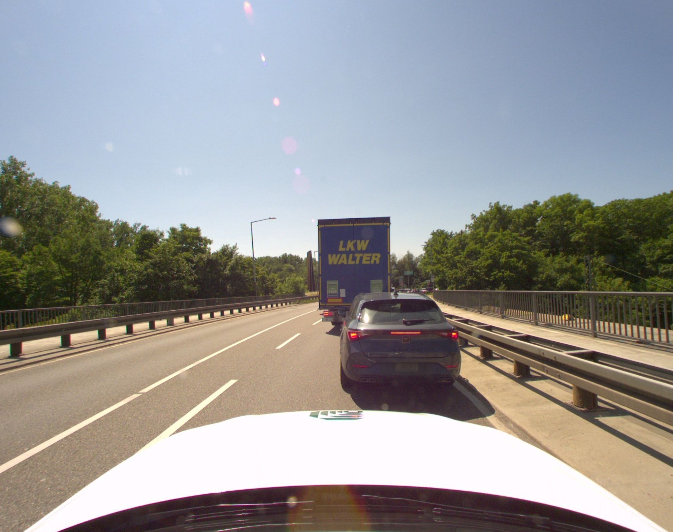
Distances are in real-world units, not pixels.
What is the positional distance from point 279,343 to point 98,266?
39240mm

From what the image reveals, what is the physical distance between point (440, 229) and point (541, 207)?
18121 millimetres

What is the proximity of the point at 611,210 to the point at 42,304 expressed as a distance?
83969 mm

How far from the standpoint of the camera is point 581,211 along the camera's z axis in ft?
190

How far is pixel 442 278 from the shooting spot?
46.8 metres

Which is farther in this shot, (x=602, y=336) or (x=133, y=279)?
(x=133, y=279)

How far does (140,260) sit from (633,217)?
246 ft

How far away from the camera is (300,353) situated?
7.62m

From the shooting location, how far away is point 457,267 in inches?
1998

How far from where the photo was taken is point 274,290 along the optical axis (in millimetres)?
44530

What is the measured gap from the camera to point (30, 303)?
32.9m

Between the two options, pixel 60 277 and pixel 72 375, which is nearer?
pixel 72 375

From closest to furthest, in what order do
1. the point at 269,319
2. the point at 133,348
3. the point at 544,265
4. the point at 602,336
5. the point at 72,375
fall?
1. the point at 72,375
2. the point at 602,336
3. the point at 133,348
4. the point at 269,319
5. the point at 544,265

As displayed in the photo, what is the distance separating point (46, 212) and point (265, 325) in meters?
64.4

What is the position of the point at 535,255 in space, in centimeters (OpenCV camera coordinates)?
(3087, -153, 5147)

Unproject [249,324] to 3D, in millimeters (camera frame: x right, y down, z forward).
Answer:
(-3921, 2643, 14538)

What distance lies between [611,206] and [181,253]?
70618mm

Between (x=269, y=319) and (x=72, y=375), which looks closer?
(x=72, y=375)

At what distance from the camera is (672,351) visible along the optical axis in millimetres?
5419

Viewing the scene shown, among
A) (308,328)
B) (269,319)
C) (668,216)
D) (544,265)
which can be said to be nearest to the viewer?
(308,328)

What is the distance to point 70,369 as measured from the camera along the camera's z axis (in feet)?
21.2

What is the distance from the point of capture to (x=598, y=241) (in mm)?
54886

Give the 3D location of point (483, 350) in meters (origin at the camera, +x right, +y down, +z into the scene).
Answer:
(2.80, 1.61, 6.22)
